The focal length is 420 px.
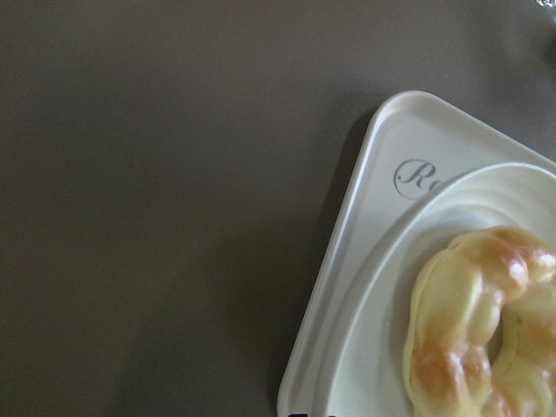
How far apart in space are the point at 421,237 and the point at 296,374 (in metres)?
0.10

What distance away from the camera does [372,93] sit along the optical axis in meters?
0.27

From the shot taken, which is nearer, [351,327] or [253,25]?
[351,327]

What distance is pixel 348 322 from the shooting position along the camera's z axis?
0.17 metres

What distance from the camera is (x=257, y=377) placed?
22.7 cm

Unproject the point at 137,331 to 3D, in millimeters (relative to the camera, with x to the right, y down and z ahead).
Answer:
(-70, 62, 213)

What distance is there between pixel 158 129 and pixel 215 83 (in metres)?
0.04

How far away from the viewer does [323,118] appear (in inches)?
10.04

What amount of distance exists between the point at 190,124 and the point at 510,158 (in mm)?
215

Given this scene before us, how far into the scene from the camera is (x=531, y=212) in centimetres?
21.5

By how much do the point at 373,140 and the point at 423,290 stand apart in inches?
4.30

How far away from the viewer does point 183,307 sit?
0.22m

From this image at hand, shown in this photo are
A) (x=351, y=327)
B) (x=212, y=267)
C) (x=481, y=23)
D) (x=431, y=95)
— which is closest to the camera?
(x=351, y=327)

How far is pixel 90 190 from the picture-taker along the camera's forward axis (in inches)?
8.39

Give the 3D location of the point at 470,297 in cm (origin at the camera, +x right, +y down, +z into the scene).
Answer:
(7.9, 3.6, 17.2)

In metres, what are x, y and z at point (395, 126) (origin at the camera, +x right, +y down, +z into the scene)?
(0.074, -0.052, 0.267)

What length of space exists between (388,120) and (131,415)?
8.61 inches

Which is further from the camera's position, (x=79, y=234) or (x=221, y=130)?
(x=221, y=130)

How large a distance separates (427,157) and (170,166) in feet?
0.52

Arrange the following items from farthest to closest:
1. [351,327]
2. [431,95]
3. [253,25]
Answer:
[431,95]
[253,25]
[351,327]

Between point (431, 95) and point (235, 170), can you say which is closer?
point (235, 170)

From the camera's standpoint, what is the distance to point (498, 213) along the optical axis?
0.21 metres

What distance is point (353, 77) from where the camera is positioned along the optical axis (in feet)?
0.86
